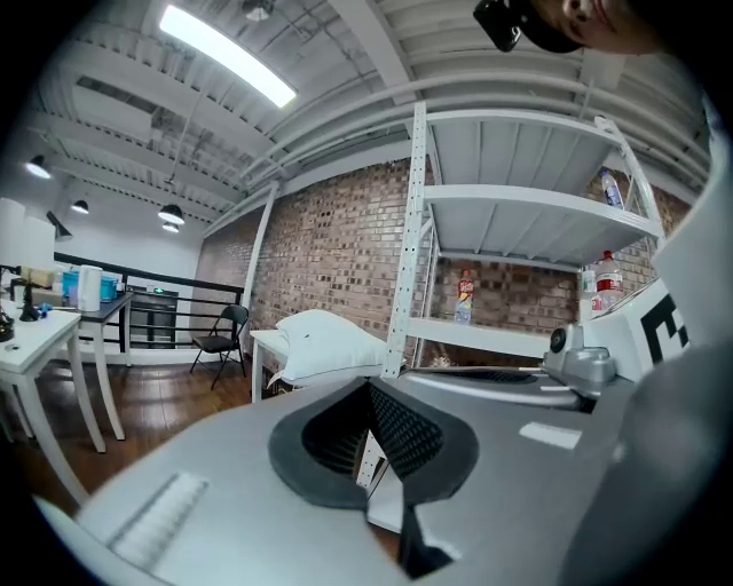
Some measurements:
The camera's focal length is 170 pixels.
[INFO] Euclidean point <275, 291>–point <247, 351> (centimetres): 107.4
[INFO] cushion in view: True.
